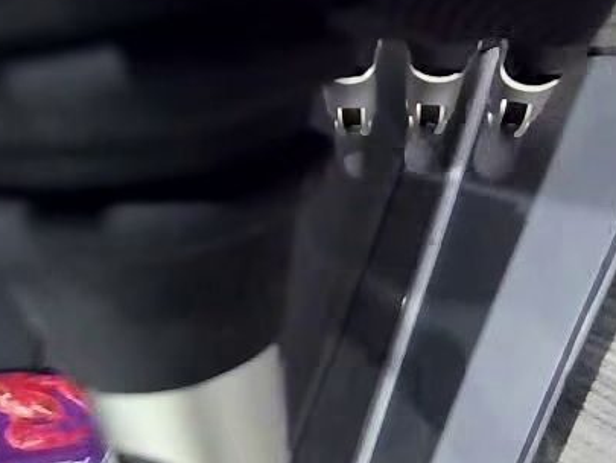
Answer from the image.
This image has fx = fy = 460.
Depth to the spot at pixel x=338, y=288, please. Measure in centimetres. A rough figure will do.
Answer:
59 cm
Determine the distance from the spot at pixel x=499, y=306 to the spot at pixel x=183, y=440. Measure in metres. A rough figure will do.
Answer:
0.46 m
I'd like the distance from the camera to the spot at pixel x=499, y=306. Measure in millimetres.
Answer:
474 mm
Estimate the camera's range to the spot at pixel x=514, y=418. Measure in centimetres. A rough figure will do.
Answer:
43 cm
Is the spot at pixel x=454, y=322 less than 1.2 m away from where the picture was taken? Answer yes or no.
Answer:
yes
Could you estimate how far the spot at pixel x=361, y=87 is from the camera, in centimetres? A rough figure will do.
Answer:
15 cm
